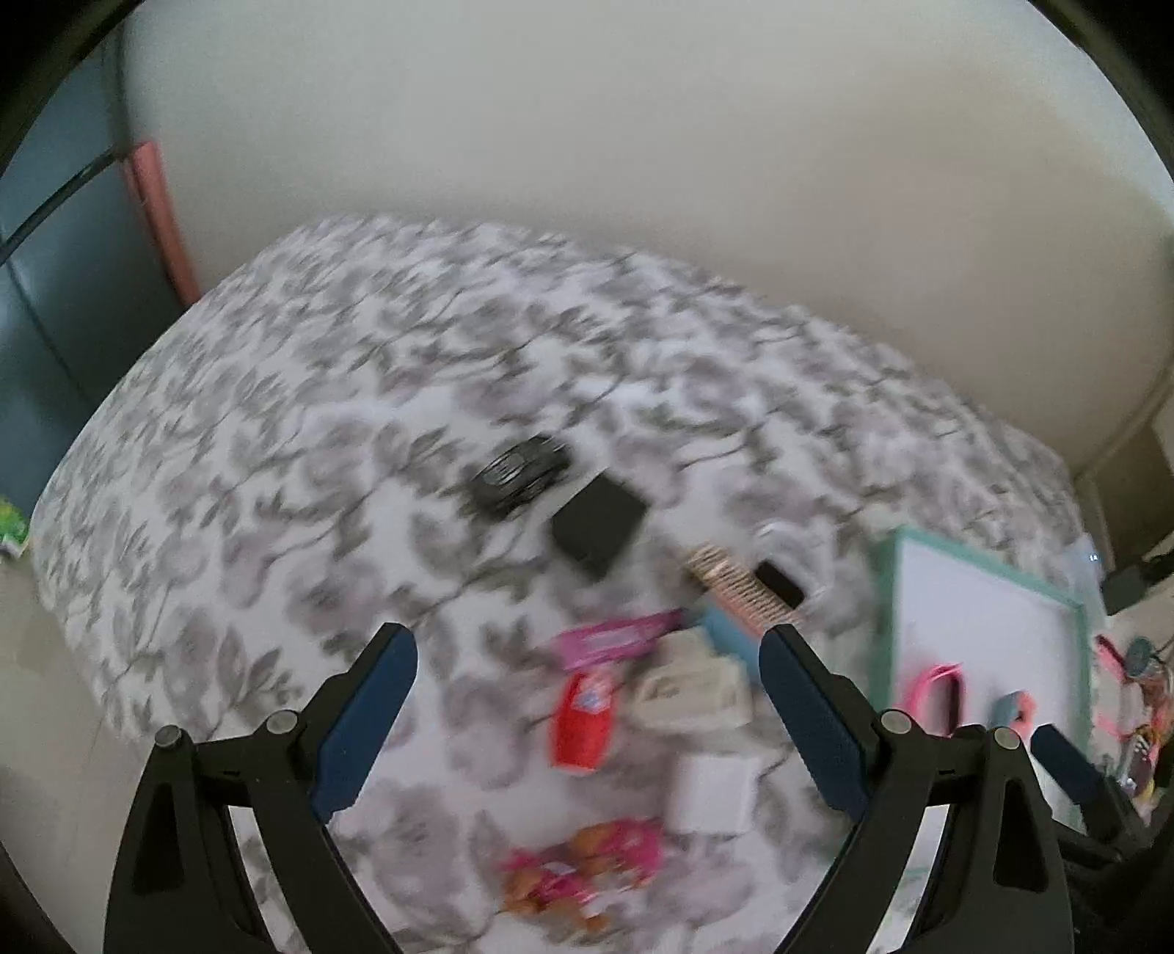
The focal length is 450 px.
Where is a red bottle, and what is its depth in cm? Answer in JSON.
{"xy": [580, 730], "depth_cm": 20.0}
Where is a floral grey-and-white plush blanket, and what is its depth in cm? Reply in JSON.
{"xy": [258, 498], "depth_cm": 27.7}
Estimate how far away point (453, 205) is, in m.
0.524
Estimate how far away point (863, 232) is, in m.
0.363
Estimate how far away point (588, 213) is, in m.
0.478
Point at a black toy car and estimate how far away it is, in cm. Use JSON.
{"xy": [532, 465], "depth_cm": 27.3}
